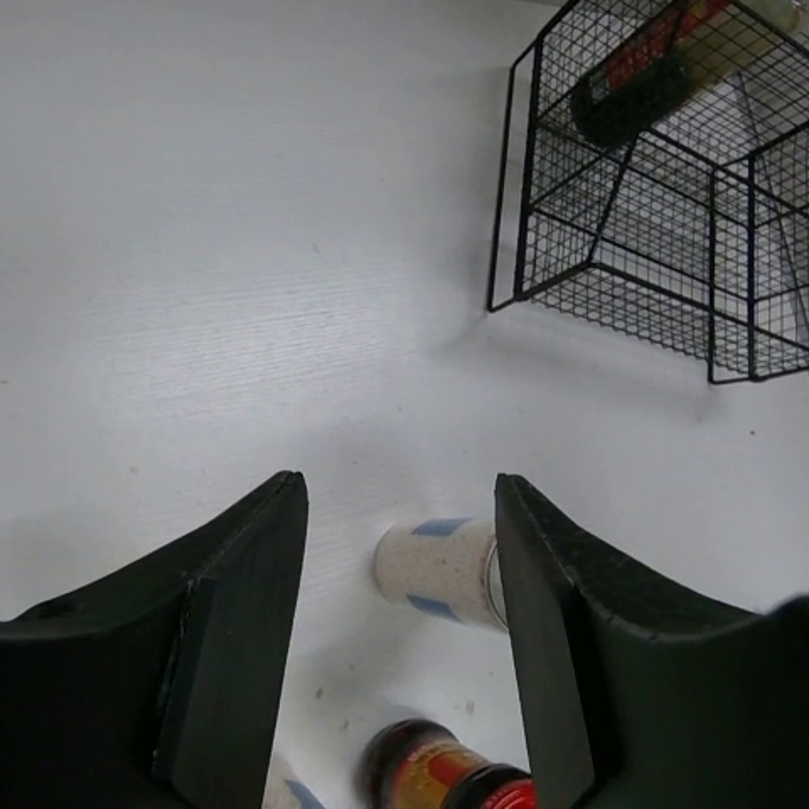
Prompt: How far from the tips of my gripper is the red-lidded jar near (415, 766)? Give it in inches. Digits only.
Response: 10.9

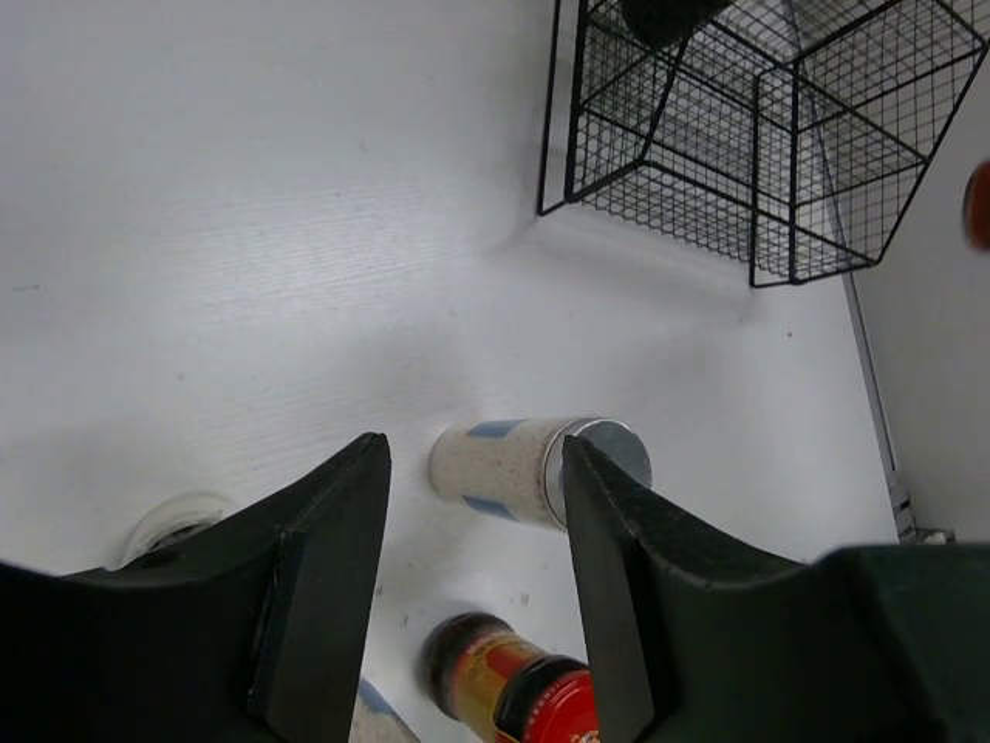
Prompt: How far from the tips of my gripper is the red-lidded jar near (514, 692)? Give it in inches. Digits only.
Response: 8.0

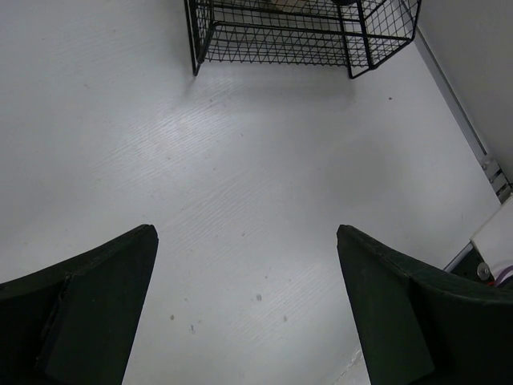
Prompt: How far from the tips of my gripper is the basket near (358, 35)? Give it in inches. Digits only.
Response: 15.4

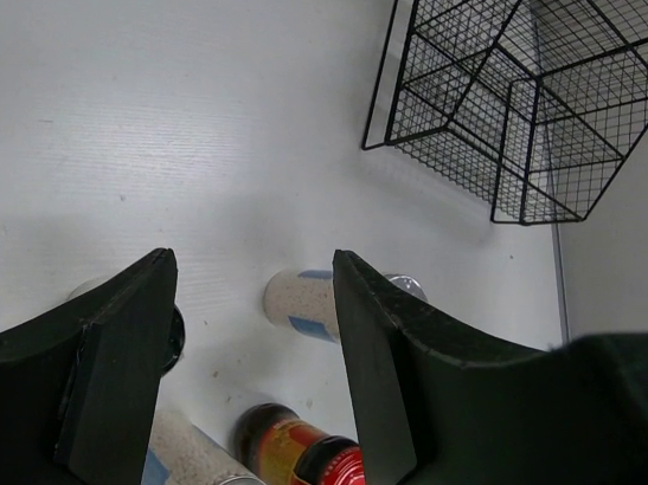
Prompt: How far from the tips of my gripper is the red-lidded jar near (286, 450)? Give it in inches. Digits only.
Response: 10.4

